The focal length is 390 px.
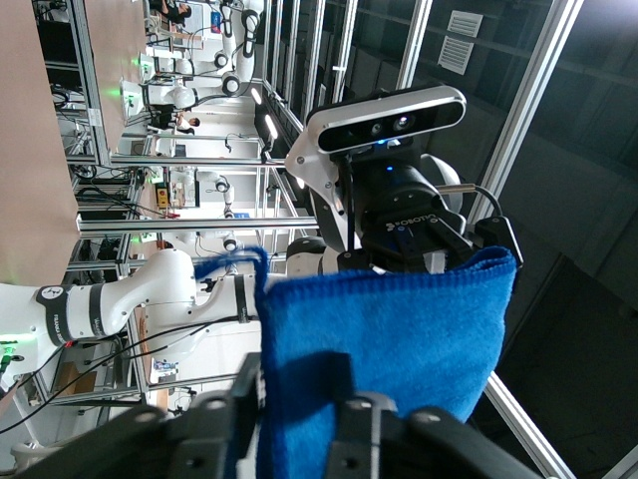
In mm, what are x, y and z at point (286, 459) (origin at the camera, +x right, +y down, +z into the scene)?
(-13, 77, 137)

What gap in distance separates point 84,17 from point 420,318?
86.09 inches

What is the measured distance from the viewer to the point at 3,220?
2.777 feet

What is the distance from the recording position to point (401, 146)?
0.370 m

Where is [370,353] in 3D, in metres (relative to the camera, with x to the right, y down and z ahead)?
(0.020, 0.046, 0.161)

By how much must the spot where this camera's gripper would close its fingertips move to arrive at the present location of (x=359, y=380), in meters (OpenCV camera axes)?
(0.026, -0.003, 0.003)

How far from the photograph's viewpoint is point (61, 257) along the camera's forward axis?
1212 mm

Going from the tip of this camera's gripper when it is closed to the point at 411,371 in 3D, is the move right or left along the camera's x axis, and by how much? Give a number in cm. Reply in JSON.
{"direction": "right", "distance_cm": 5.0}

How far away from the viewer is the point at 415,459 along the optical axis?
0.105 m

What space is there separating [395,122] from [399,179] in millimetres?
53

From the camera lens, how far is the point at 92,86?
1.879m

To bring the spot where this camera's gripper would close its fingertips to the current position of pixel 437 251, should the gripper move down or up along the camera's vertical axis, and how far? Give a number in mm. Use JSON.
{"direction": "up", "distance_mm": 55}

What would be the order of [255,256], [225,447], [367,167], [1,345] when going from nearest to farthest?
[225,447] < [255,256] < [367,167] < [1,345]

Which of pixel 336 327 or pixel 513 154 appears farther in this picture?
pixel 513 154

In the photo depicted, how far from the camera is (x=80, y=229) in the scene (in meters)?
1.448

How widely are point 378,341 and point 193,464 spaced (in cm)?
9.1

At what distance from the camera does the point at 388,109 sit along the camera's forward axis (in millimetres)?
320

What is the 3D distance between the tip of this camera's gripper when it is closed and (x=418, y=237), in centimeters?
20.9

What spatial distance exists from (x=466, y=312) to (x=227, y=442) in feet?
0.369

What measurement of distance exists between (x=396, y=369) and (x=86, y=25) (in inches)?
86.26

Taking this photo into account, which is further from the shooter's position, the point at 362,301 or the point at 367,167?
the point at 367,167

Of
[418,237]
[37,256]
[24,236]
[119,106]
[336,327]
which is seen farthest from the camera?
[119,106]

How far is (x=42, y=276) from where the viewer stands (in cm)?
105.7

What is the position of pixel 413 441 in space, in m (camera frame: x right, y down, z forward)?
(0.025, 0.055, 0.107)

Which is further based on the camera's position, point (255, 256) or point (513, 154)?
point (513, 154)

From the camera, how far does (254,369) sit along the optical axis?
0.482 ft

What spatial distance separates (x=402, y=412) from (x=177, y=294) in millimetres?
725
